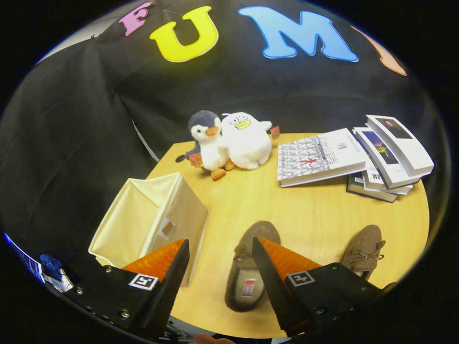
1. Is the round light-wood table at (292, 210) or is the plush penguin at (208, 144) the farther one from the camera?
The plush penguin, it's more distant.
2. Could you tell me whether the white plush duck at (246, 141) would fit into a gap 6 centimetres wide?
no
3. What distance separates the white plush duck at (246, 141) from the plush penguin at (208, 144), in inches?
4.5 inches
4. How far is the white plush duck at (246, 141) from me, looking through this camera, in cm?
43.0 centimetres from the camera.
